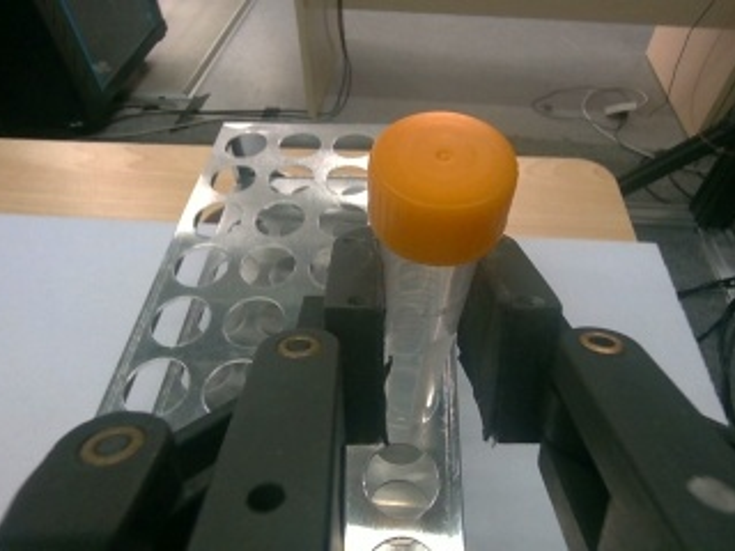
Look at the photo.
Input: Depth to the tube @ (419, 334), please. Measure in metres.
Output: 0.088 metres
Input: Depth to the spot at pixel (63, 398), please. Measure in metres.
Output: 0.225 metres
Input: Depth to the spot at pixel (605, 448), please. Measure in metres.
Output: 0.057 metres
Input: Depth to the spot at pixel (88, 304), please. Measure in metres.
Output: 0.258 metres
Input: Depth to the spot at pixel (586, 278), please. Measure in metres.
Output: 0.259 metres
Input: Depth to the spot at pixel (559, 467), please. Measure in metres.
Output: 0.073 metres
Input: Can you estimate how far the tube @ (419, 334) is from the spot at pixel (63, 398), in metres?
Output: 0.203 metres
